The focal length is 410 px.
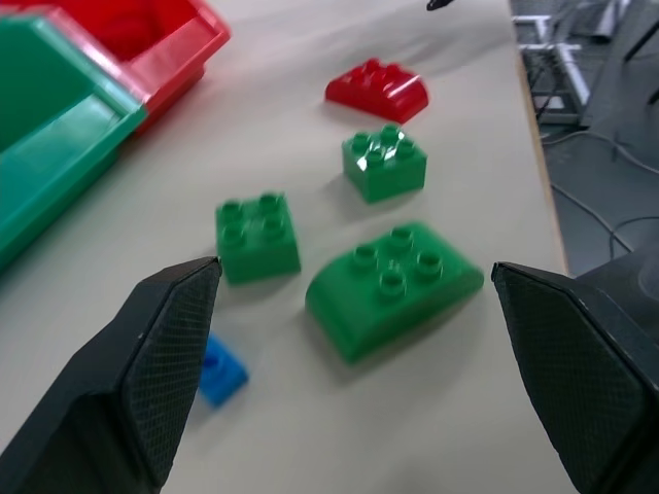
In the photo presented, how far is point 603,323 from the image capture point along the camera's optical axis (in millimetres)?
67

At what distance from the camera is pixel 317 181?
0.21 meters

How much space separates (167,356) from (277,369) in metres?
0.07

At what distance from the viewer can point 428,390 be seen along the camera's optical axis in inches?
4.92

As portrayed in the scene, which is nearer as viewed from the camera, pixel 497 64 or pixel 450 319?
pixel 450 319

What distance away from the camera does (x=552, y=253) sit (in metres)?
0.16

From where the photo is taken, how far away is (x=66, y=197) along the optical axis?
21.0 cm

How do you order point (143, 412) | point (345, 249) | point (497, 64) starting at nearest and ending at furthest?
point (143, 412) < point (345, 249) < point (497, 64)

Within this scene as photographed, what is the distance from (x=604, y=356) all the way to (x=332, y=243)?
123mm

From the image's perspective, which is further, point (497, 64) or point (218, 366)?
point (497, 64)

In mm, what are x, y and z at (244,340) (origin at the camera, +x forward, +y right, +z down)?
(149, -31, 34)

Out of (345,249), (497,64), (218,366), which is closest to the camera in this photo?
(218,366)

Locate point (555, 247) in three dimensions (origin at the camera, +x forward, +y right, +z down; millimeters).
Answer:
(160, 90, 0)

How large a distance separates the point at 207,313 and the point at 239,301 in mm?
70

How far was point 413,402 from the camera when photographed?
0.12m

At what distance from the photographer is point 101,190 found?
0.22 m

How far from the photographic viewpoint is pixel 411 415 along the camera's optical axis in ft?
0.39

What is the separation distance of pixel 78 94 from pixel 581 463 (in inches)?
10.60

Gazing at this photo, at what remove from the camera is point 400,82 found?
244mm

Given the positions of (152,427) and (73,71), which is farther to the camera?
(73,71)

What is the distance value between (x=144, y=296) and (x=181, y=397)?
2.0cm

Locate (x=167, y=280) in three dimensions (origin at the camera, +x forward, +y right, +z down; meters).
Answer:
(0.078, -0.031, 0.006)
